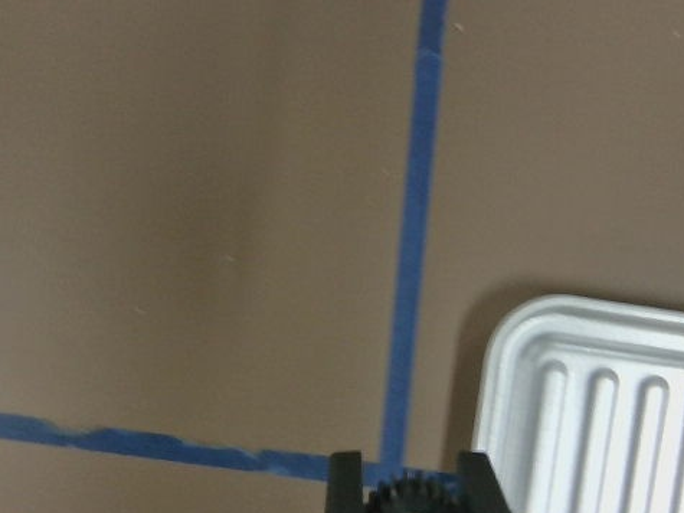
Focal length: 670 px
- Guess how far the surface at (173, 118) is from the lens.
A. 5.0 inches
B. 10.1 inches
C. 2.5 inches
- B
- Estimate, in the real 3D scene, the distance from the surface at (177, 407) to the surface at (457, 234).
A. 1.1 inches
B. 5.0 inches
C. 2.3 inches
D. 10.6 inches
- B
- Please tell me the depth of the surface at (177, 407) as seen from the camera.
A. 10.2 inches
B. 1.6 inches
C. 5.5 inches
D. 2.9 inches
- A
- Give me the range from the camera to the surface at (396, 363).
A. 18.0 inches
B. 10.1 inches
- B
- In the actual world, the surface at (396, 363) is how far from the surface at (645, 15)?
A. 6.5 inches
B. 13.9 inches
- A
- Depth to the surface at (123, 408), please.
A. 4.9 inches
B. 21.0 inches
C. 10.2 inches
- C
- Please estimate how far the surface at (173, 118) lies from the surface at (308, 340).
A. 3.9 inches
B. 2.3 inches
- A
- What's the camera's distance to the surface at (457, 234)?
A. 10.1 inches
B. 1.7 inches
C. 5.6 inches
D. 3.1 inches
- A
